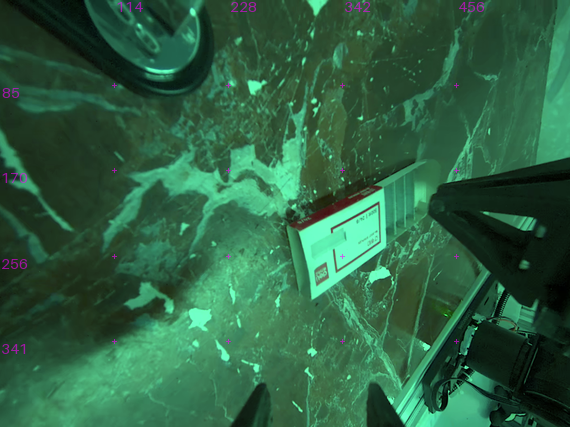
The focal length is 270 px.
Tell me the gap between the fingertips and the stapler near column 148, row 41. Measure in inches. 4.6 in
